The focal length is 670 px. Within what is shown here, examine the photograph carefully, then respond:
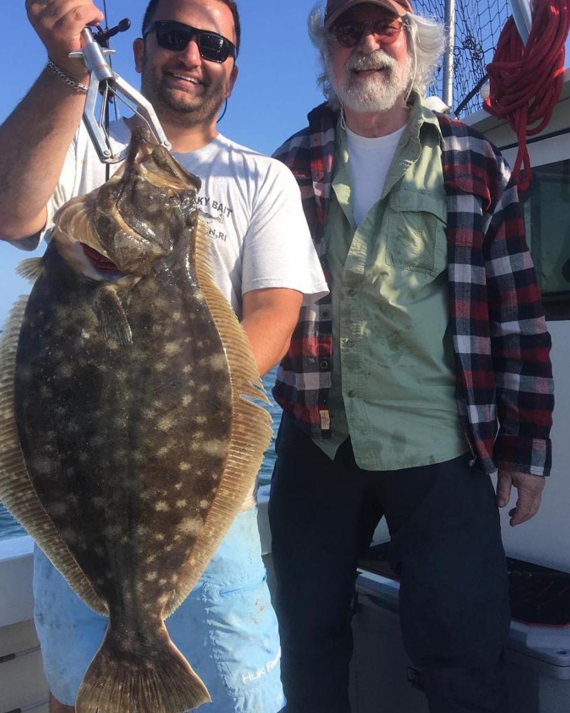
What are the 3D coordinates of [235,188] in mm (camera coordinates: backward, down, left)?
(-2082, -523, 155)

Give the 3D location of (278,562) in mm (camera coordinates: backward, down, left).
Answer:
(-2783, 850, 29)

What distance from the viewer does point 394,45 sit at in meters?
2.92

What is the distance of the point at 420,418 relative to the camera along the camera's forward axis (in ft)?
8.48

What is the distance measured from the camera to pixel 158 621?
1623mm

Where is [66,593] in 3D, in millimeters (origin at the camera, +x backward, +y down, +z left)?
(-2016, 713, 657)

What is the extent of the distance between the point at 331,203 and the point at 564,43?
57.0 inches

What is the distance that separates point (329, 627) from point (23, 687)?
1.34 meters

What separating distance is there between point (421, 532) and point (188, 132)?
5.41 ft

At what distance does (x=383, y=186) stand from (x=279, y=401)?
3.25 feet

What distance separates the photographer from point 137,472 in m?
1.54

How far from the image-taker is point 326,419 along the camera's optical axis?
8.62ft

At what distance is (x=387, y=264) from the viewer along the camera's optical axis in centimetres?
263

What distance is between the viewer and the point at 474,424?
8.30ft

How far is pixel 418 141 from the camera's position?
9.05 feet

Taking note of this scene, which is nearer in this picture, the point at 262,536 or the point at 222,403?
the point at 222,403

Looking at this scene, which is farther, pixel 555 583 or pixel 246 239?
pixel 555 583

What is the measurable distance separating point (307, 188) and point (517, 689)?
7.05 ft

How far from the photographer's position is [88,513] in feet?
5.08

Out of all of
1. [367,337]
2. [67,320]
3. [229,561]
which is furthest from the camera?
[367,337]

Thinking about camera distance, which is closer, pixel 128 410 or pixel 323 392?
pixel 128 410

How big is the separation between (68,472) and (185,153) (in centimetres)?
111

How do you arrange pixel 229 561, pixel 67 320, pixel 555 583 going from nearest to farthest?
pixel 67 320, pixel 229 561, pixel 555 583
